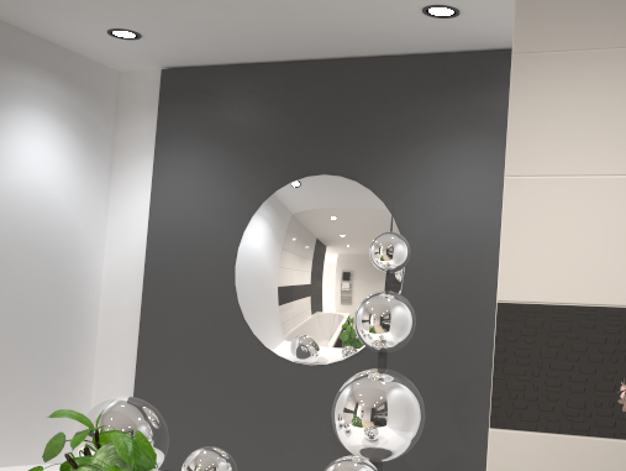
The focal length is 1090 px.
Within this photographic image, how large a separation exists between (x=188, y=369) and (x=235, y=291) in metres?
0.31

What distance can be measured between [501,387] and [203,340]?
158 cm

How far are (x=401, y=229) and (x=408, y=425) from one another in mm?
726

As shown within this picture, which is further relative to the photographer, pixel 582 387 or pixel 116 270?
pixel 116 270

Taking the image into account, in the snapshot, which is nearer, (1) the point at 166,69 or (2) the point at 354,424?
(2) the point at 354,424

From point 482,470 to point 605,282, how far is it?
1.10 m

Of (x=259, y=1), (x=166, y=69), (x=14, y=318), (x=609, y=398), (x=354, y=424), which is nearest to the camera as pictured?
(x=609, y=398)

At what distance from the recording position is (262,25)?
11.1ft

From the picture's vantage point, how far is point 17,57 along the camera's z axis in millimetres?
3641

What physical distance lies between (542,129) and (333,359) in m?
1.32

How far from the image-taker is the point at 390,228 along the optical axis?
122 inches

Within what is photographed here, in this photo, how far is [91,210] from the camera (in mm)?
3952

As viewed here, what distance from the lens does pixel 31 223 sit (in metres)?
3.69

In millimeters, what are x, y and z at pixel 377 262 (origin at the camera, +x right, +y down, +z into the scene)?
(181, 76, 3070)

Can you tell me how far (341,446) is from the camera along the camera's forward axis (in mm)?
3429

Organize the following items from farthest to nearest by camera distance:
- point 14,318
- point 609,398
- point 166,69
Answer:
1. point 166,69
2. point 14,318
3. point 609,398

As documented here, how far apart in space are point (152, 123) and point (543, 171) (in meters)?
1.95

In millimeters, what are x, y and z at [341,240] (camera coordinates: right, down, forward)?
(91, 16, 3479)

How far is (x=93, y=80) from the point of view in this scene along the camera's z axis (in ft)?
13.0

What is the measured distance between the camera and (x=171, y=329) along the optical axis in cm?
380

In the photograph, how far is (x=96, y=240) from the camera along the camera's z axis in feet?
13.0

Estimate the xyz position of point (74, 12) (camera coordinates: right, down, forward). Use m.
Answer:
(-0.71, -0.67, 3.43)

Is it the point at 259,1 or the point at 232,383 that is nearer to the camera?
the point at 259,1
